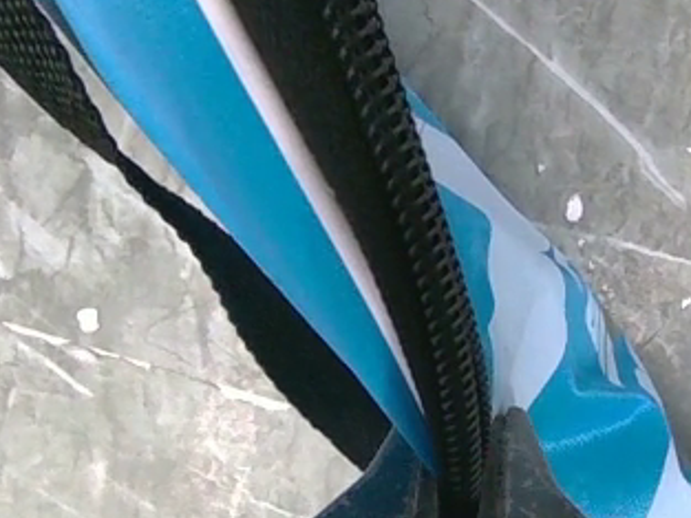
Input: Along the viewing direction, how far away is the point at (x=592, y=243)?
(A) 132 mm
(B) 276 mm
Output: B
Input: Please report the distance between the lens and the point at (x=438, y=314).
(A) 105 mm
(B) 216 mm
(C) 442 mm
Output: A
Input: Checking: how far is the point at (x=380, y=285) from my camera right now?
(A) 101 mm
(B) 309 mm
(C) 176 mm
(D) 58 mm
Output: A
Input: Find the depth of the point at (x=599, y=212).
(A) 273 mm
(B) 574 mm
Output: A
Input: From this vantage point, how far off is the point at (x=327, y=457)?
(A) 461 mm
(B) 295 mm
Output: B
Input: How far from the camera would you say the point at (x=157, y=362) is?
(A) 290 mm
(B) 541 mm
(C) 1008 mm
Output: A
